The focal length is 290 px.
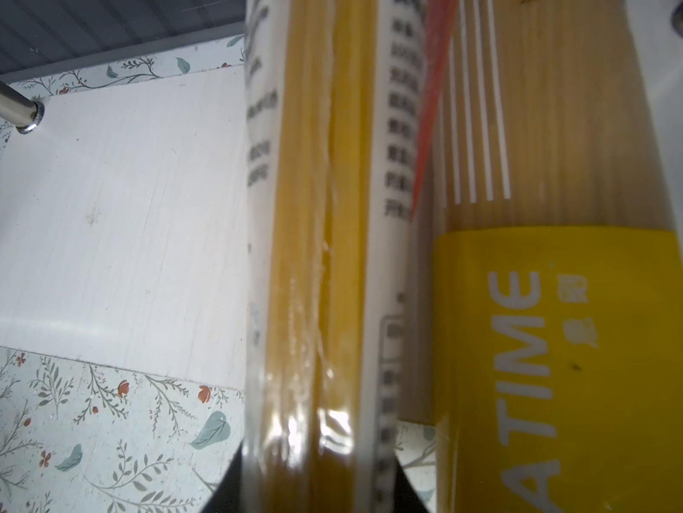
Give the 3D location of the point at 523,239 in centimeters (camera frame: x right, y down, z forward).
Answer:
(6.5, -0.6, 11.0)

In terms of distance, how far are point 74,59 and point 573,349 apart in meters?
0.607

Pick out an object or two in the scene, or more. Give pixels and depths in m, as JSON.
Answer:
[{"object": "yellow PASTATIME bag", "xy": [543, 311], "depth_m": 0.103}]

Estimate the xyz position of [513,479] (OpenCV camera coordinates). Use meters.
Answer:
(0.052, 0.064, 0.095)

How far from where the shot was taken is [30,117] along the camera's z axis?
0.730ft

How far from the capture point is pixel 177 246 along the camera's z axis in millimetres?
170

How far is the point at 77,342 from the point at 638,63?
0.312 meters

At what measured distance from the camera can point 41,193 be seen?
0.205 meters

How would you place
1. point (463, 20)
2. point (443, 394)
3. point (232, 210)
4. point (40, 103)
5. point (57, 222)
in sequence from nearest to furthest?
point (443, 394) < point (463, 20) < point (232, 210) < point (57, 222) < point (40, 103)

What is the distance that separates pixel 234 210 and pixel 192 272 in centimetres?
4.3

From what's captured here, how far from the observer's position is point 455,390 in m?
0.106

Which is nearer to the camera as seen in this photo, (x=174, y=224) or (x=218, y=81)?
(x=174, y=224)

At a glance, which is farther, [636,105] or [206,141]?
[206,141]

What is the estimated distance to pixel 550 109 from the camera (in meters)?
0.121

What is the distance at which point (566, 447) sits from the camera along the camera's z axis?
94 millimetres

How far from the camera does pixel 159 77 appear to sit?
0.304 m

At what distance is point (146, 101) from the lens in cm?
20.6

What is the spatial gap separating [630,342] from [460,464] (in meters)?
0.064
